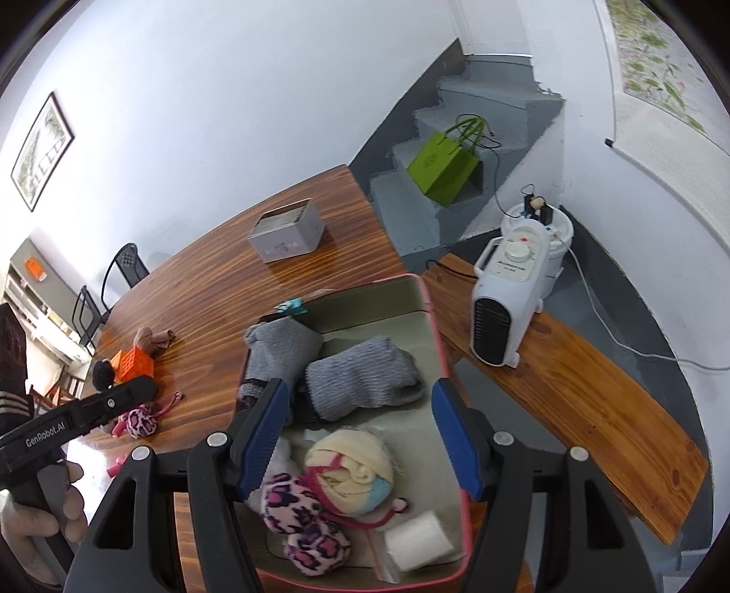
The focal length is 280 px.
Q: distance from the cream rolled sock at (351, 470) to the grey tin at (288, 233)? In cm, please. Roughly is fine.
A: Close to 35 cm.
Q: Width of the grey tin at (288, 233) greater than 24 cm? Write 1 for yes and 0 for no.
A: 0
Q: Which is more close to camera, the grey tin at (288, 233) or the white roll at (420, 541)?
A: The white roll sits closer.
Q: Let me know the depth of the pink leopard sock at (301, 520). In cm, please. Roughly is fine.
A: I'd say 15 cm.
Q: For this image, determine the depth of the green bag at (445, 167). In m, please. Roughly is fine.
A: That's 0.90 m.
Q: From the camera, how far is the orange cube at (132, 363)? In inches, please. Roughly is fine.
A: The depth is 14 in.
